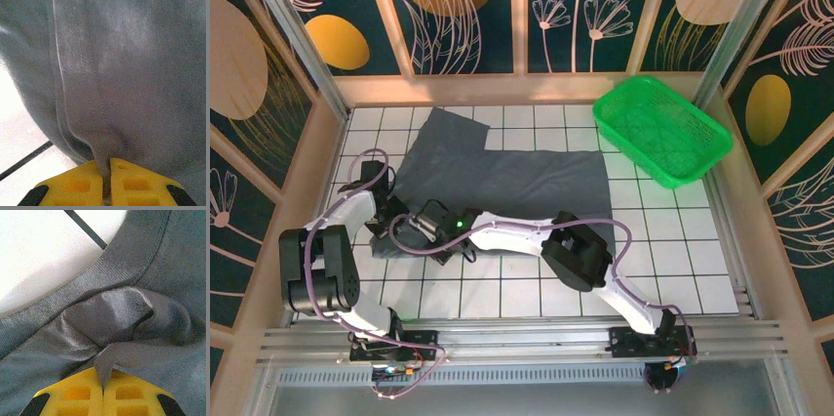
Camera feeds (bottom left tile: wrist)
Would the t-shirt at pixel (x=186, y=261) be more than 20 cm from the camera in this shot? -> No.
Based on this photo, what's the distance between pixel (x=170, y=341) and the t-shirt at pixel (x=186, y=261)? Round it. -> Best guess: 5 cm.
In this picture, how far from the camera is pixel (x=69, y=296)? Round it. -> Maybe 10 cm.
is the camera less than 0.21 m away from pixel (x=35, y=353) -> Yes.
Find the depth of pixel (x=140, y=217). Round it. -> The depth is 10 cm.
